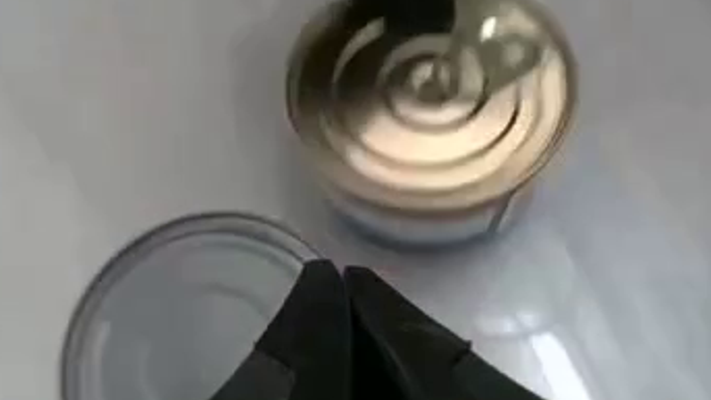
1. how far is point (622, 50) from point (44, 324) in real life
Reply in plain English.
Best guess: 23.2 cm.
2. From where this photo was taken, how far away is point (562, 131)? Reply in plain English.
Looks like 19.8 cm.
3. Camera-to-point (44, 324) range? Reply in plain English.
About 22.6 cm.
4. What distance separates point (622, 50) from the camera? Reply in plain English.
The camera is 26.0 cm from point (622, 50).
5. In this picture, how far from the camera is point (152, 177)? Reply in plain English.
Estimated at 25.0 cm.
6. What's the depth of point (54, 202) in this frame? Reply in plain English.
Its depth is about 24.8 cm.
